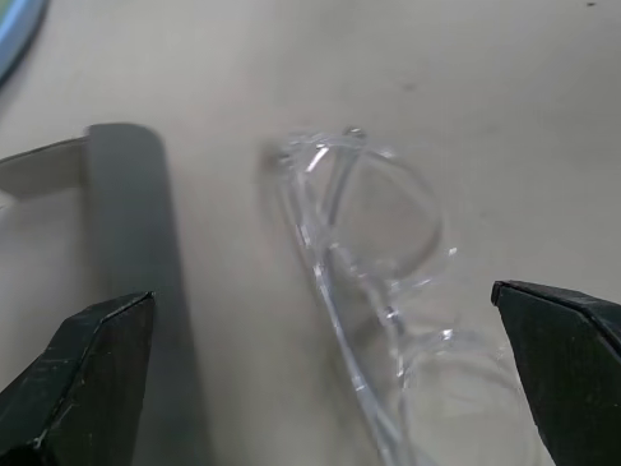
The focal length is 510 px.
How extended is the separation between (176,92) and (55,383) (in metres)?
0.123

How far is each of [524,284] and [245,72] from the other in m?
0.111

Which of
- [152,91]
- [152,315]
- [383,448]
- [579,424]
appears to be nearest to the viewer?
[579,424]

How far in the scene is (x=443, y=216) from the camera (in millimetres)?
145

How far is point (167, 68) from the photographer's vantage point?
0.168m

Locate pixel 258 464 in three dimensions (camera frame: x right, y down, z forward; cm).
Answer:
(-1.4, 6.0, 12.8)

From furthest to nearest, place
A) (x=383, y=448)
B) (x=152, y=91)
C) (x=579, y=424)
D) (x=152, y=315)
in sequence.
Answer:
(x=152, y=91)
(x=383, y=448)
(x=152, y=315)
(x=579, y=424)

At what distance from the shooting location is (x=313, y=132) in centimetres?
15.7

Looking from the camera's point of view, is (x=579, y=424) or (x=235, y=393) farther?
(x=235, y=393)

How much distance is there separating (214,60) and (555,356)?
5.33 inches

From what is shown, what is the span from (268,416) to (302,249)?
0.047 m

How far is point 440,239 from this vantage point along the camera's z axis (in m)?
0.143

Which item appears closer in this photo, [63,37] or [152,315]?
[152,315]

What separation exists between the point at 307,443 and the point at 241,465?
0.060 ft

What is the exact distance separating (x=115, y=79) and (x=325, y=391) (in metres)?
0.123

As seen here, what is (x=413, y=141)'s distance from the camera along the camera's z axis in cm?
15.4

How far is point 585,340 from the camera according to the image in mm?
76

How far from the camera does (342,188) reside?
0.151 meters

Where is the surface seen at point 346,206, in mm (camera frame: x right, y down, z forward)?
(10, -8, 149)

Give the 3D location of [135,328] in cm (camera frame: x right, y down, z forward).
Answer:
(-3.1, 1.7, 8.7)

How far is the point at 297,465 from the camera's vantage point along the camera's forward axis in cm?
12.8

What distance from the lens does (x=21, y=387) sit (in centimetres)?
6.1
